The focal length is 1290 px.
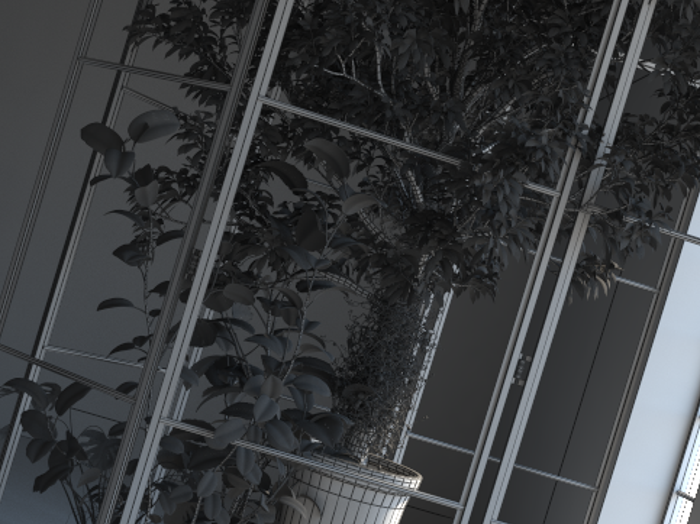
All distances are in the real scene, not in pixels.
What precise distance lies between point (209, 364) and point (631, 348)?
2.75 meters

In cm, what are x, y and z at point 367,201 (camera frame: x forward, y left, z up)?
(417, -6, 19)

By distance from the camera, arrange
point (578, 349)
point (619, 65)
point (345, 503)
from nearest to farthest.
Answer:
point (345, 503)
point (578, 349)
point (619, 65)

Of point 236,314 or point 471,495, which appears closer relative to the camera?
point 471,495

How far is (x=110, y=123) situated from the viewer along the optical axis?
5266 millimetres

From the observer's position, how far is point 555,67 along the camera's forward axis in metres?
4.76

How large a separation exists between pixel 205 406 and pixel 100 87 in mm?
2600

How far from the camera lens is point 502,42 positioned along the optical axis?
4890 mm

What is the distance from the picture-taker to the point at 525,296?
4.38 metres

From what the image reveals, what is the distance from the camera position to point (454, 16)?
16.4ft

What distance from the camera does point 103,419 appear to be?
10025 mm

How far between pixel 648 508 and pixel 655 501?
0.06 m

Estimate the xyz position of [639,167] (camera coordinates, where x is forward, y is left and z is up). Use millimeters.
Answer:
(5208, -1174, 383)

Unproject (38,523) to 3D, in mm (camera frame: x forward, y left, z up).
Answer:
(7247, 1764, -1483)

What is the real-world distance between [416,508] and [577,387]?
2709 mm

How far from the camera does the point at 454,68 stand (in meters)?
5.29

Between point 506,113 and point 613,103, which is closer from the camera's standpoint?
point 613,103

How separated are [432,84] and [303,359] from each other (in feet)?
4.07

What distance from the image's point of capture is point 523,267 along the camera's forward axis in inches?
406

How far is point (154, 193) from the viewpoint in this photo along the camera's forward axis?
14.4ft

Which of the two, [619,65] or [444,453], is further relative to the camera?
[444,453]

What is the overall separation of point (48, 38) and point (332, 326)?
312 cm

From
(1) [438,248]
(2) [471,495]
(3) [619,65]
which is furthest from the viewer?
(3) [619,65]
